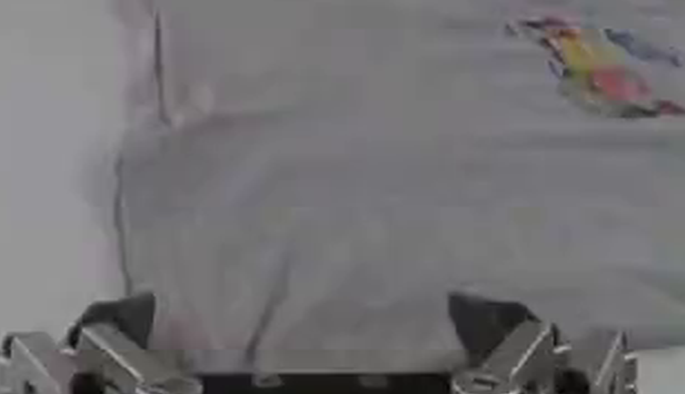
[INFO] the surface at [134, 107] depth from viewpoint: 0.33 m
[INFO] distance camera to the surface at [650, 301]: 0.31 m
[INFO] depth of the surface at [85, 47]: 0.37 m
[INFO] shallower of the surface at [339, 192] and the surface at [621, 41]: The surface at [339, 192]
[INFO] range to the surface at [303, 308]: 0.26 m
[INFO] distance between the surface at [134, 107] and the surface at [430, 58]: 0.19 m
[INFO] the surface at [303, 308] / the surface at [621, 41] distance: 0.39 m
